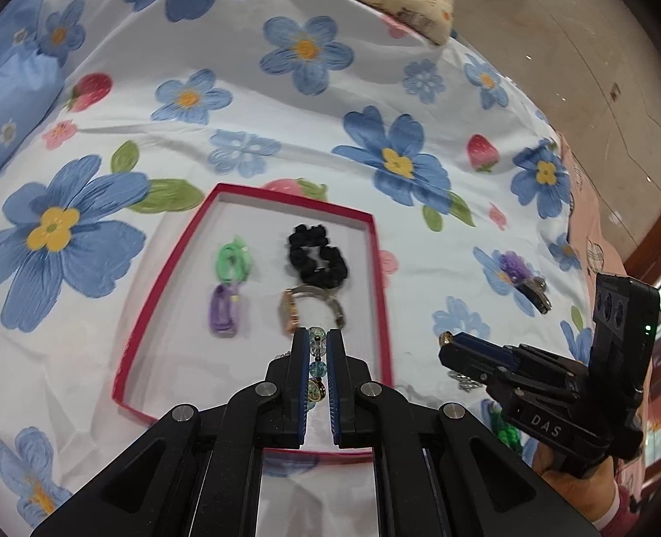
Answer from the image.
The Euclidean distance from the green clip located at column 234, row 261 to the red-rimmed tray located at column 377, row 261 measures 0.156 m.
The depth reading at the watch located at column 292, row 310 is 0.233 m.
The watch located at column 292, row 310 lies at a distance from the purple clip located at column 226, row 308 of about 0.060 m.
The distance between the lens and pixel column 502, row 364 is 0.146 m.
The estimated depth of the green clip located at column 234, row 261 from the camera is 0.265 m.
